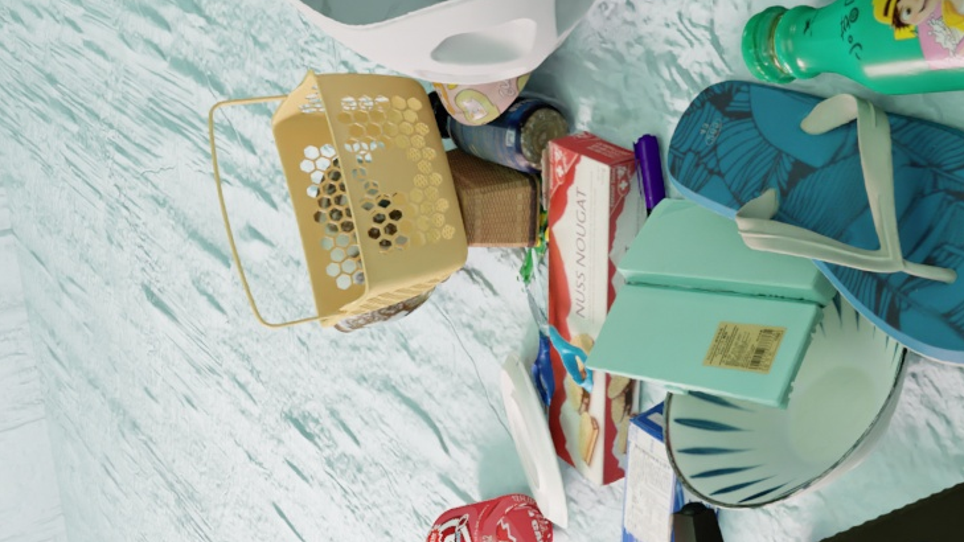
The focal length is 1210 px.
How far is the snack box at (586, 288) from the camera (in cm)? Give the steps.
Edge pixels: (592, 133), (601, 486)
True size ≈ 27.4 cm
Apparent size = √((601 − 592)² + (486 − 133)²) = 353 px
Distance from the camera = focal length × true size ÷ apparent size = 1210 × 27.4 ÷ 353 = 93.9 cm
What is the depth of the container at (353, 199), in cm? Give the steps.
Edge pixels: (308, 72), (385, 307)
True size ≈ 19.5 cm
Apparent size = √((385 − 308)² + (307 − 72)²) = 247 px
Distance from the camera = focal length × true size ÷ apparent size = 1210 × 19.5 ÷ 247 = 95.5 cm
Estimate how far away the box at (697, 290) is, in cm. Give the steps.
Edge pixels: (617, 271), (805, 354)
True size ≈ 13.1 cm
Apparent size = √((805 − 617)² + (354 − 271)²) = 206 px
Distance from the camera = focal length × true size ÷ apparent size = 1210 × 13.1 ÷ 206 = 76.9 cm
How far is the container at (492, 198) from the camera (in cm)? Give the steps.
Edge pixels: (471, 155), (471, 247)
True size ≈ 7.6 cm
Apparent size = 247 − 155 = 92 px
Distance from the camera = focal length × true size ÷ apparent size = 1210 × 7.6 ÷ 92 = 100.0 cm
